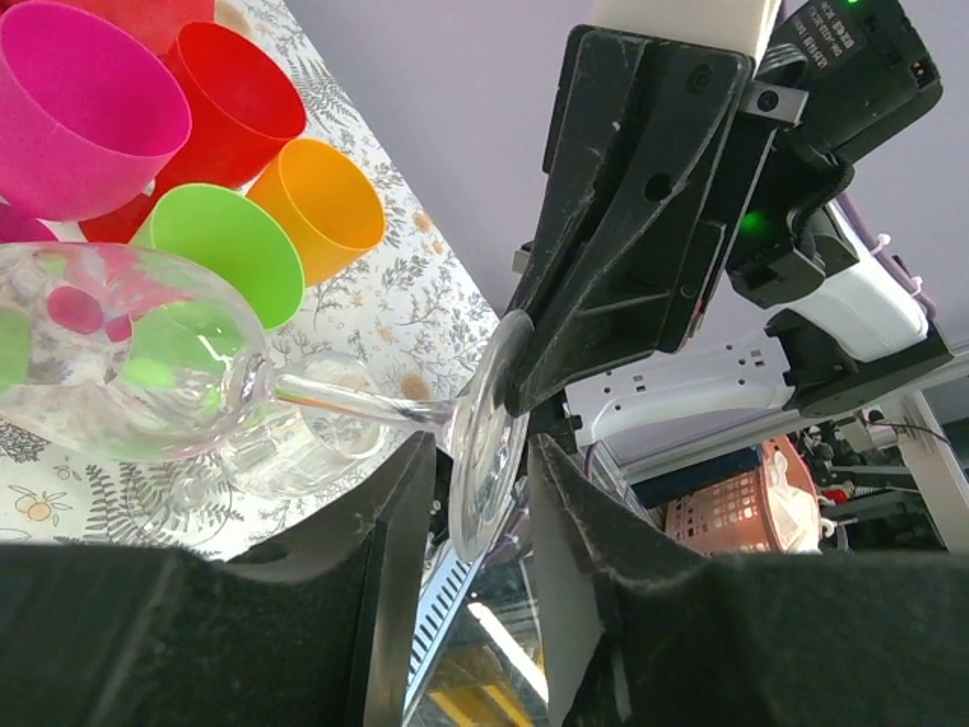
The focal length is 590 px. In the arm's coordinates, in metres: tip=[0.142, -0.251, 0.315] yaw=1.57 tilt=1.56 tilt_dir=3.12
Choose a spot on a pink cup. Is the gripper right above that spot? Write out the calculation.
Pink cup: pixel (96, 114)
Spot straight below the gripper: (41, 645)
Offset right in the image ≈ -0.112 m (as if seen from straight overhead; perspective puts the point's pixel right of the landing spot)
Offset up in the image ≈ 0.235 m
Image right, in the arm's axes = (cos(yaw), sin(yaw)) = (cos(1.57), sin(1.57)) = (0.001, 1.000)
Image up, in the arm's axes = (-sin(yaw), cos(yaw)) = (-1.000, 0.001)
Move = offset right × image right + offset up × image up = -0.112 × (0.001, 1.000) + 0.235 × (-1.000, 0.001) = (-0.235, -0.112) m
New position = tip + move = (0.142, -0.251) + (-0.235, -0.112) = (-0.093, -0.363) m
Length of the move = √((-0.235)² + (-0.112)²) = 0.260 m
Lined up (within 0.02 m)? 0.260 ≥ 0.02, so no
